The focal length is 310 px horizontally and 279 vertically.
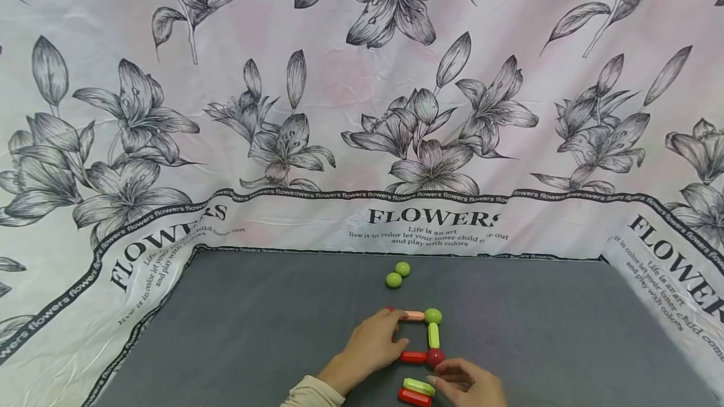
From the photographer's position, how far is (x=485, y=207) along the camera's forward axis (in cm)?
64.7

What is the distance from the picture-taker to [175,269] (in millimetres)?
694

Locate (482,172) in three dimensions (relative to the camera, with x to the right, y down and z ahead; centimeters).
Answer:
(23.4, -6.8, 59.7)

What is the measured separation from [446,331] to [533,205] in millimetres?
347

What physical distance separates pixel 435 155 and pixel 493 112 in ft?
0.420

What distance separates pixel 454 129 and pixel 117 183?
580mm

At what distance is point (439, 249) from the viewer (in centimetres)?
73.9

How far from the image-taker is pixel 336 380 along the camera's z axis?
0.411 m

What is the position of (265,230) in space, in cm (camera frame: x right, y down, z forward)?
(-22.7, 7.2, 73.7)

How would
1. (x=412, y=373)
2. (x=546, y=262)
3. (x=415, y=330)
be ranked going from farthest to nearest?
(x=546, y=262) → (x=415, y=330) → (x=412, y=373)

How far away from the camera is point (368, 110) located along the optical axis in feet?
1.747

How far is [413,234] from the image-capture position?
719 millimetres

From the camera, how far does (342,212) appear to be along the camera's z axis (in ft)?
2.239

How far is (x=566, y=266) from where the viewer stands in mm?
728

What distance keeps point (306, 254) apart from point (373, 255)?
0.545 ft

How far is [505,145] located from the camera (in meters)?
0.564

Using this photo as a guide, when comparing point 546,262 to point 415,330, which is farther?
point 546,262

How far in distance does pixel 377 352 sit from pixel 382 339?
0.025 m

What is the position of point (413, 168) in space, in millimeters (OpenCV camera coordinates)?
(100, -74, 597)

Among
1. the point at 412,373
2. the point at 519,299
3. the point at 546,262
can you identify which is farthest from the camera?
the point at 546,262

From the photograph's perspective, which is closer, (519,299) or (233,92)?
(233,92)

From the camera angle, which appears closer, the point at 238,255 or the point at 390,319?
the point at 390,319

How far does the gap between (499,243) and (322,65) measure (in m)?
0.558
